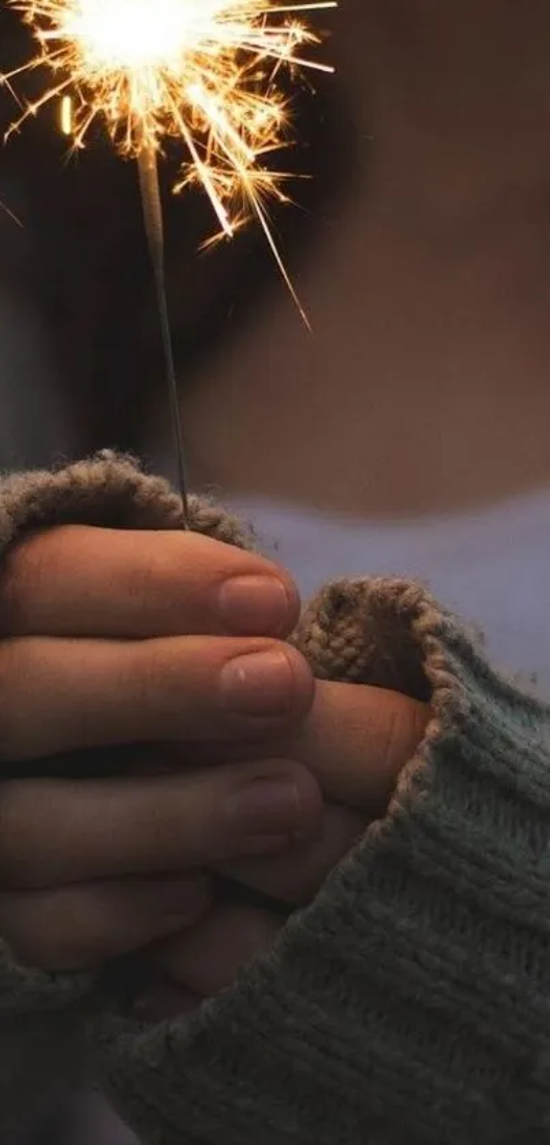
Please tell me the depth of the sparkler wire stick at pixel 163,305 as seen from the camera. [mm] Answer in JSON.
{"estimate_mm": 290}
